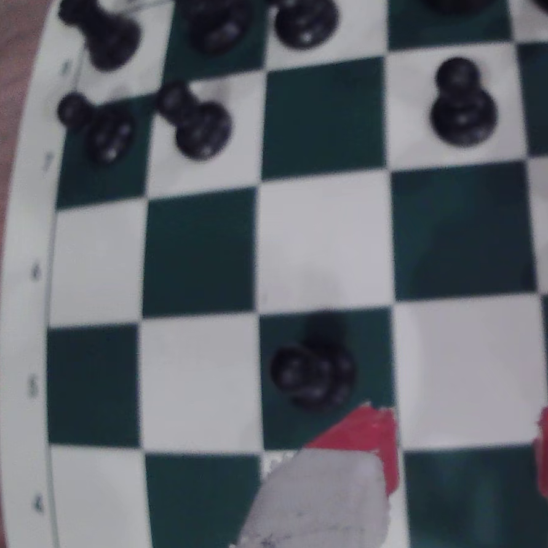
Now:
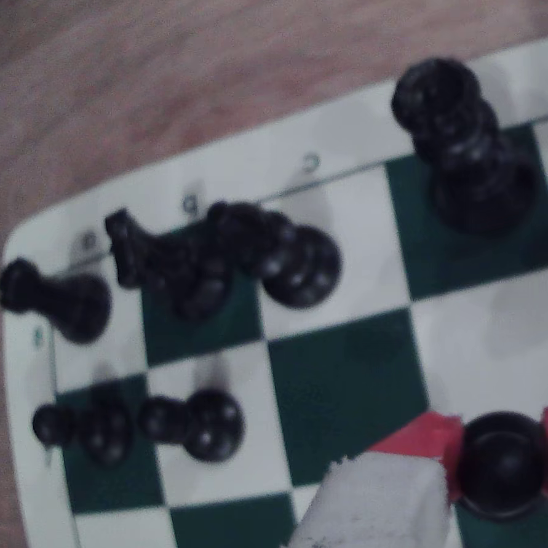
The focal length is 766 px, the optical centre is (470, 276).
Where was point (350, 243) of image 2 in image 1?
[348, 10]
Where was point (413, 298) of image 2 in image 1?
[389, 50]
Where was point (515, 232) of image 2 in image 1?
[475, 16]
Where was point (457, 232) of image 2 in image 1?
[432, 10]
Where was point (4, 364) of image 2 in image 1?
[27, 91]
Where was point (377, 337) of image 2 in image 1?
[355, 74]
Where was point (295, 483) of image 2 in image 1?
[264, 178]
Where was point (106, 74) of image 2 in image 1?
out of view
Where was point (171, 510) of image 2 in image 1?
[151, 200]
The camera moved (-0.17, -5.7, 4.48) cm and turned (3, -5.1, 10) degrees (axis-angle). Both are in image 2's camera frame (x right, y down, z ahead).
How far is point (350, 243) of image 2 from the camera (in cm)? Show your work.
Match in image 1: (348, 10)
Lens distortion: too large to triangulate
Depth by eye ≈ 18.2 cm
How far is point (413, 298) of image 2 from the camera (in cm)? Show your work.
Match in image 1: (389, 50)
Lens distortion: too large to triangulate
Depth by eye ≈ 17.5 cm
